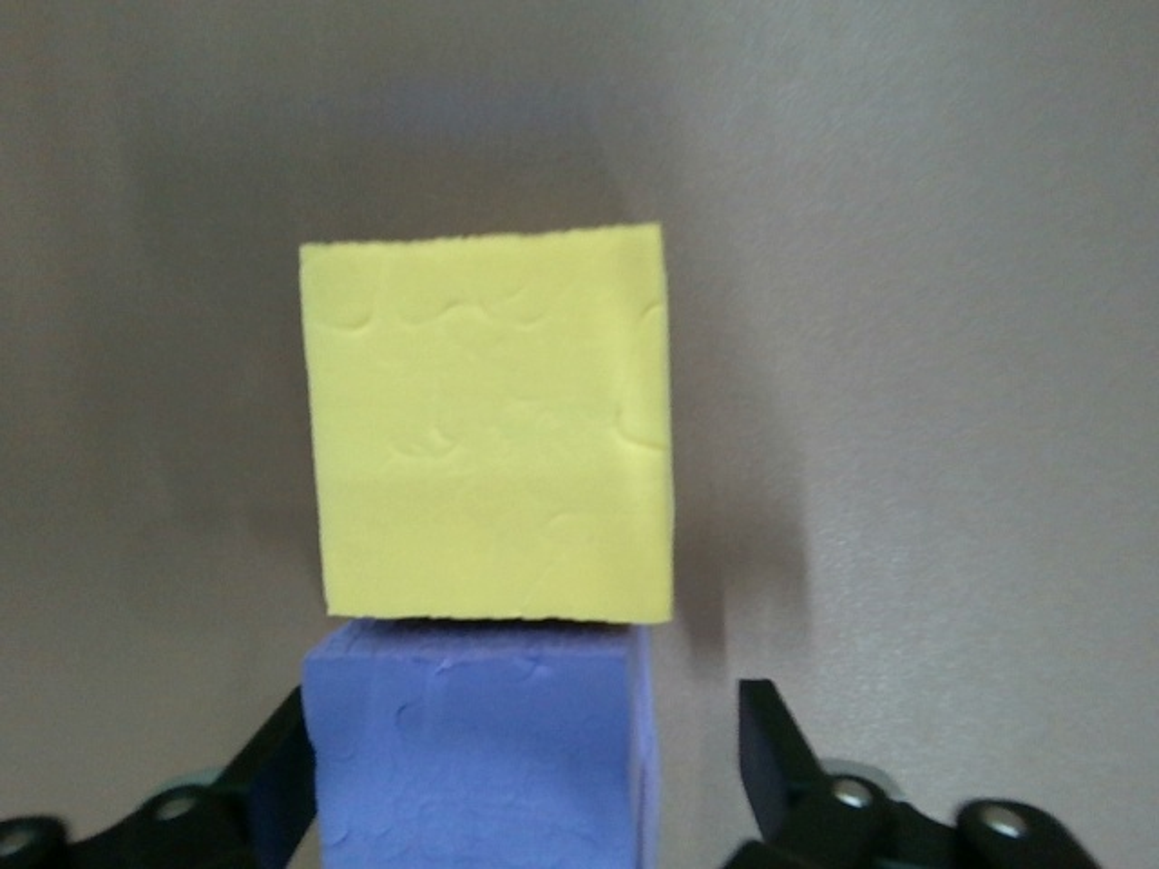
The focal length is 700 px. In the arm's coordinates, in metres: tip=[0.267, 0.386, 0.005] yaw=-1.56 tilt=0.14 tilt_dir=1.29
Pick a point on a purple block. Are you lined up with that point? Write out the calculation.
Purple block: at (475, 743)
Where the gripper would land: (537, 692)
Offset right in the image ≈ -0.002 m
Offset up in the image ≈ 0.012 m, after correcting for the viewing angle (in raw pixels, the point is below the landing spot)
Image right, in the arm's axes = (cos(yaw), sin(yaw)) = (cos(-1.56), sin(-1.56)) = (0.011, -1.000)
Image up, in the arm's axes = (-sin(yaw), cos(yaw)) = (1.000, 0.011)
Move = offset right × image right + offset up × image up = -0.002 × (0.011, -1.000) + 0.012 × (1.000, 0.011) = (0.012, 0.002) m
Goal = tip + move = (0.267, 0.386) + (0.012, 0.002) = (0.279, 0.388) m
Length of the move = √(0.012² + 0.002²) = 0.012 m
Lined up (within 0.02 m)? 0.012 < 0.02, so yes
